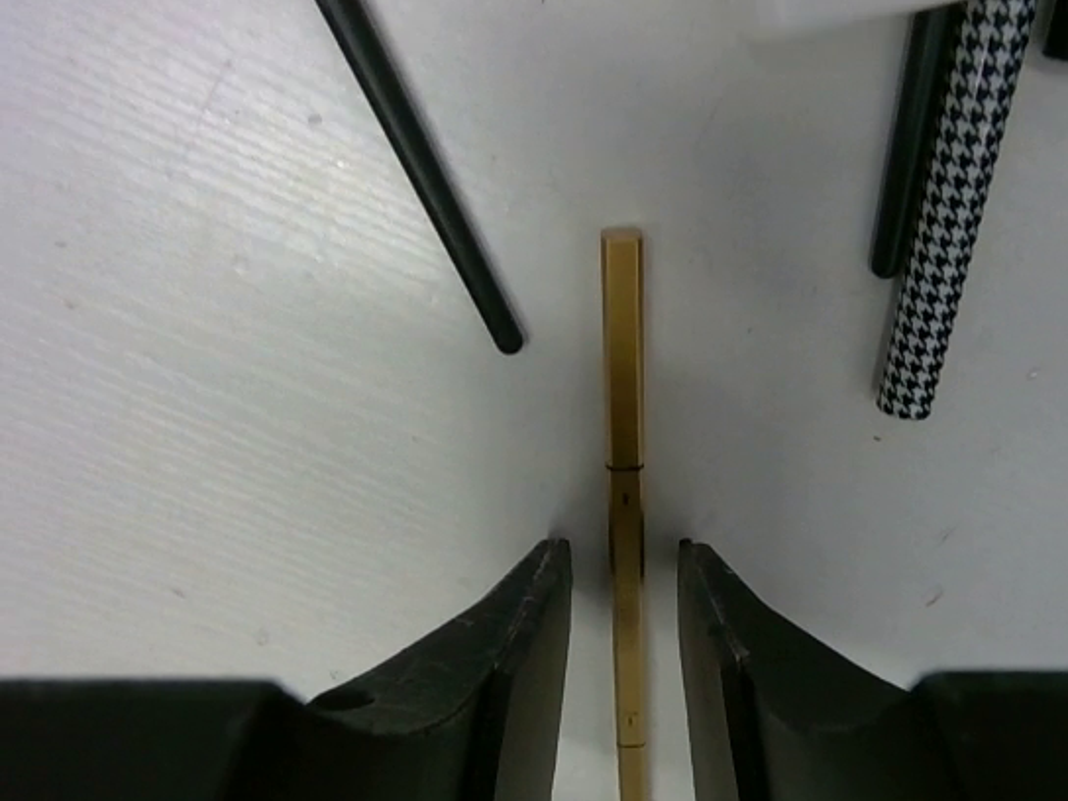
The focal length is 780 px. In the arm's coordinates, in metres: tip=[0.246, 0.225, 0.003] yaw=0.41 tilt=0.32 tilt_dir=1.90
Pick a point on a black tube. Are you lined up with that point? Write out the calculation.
Black tube: at (413, 148)
Going straight down, the gripper lands at: (621, 556)
Error right in the picture ~ -0.028 m
Error up in the picture ~ 0.076 m
Picture right, in the arm's axes = (cos(yaw), sin(yaw)) = (cos(0.41), sin(0.41)) = (0.917, 0.399)
Picture up, in the arm's axes = (-sin(yaw), cos(yaw)) = (-0.399, 0.917)
Move = error right * picture right + error up * picture up = -0.028 * (0.917, 0.399) + 0.076 * (-0.399, 0.917) = (-0.056, 0.059) m
Goal = tip + move = (0.246, 0.225) + (-0.056, 0.059) = (0.190, 0.284) m
Distance to move = sqrt((-0.056)**2 + 0.059**2) = 0.081 m
Lined up (within 0.02 m)? 0.081 >= 0.02, so no
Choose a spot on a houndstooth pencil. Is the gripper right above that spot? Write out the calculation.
Houndstooth pencil: at (992, 38)
Going straight down, the gripper lands at: (621, 556)
Error right in the picture ~ 0.048 m
Error up in the picture ~ 0.088 m
Picture right, in the arm's axes = (cos(yaw), sin(yaw)) = (cos(0.41), sin(0.41)) = (0.917, 0.399)
Picture up, in the arm's axes = (-sin(yaw), cos(yaw)) = (-0.399, 0.917)
Move = error right * picture right + error up * picture up = 0.048 * (0.917, 0.399) + 0.088 * (-0.399, 0.917) = (0.009, 0.100) m
Goal = tip + move = (0.246, 0.225) + (0.009, 0.100) = (0.255, 0.325) m
Distance to move = sqrt(0.009**2 + 0.100**2) = 0.100 m
Lined up (within 0.02 m)? 0.100 >= 0.02, so no
